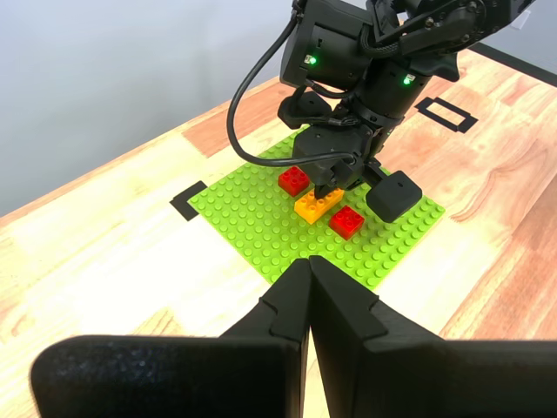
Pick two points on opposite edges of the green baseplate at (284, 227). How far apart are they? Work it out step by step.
Physical size ≈ 27.8 cm
Edge pixels: (197, 210), (408, 251)
Size in the image = √((408 − 197)² + (251 − 210)²) = 215 px
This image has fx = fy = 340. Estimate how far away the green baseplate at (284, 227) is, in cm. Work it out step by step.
Distance from the camera = focal length × physical size / size in the image = 340 × 27.8 / 215 = 44.0 cm
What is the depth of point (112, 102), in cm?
101.6
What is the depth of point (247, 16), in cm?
116.1
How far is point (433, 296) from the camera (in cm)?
39.6
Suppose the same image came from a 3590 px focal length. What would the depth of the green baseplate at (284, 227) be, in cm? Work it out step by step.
Distance from the camera = focal length × physical size / size in the image = 3590 × 27.8 / 215 = 464.2 cm
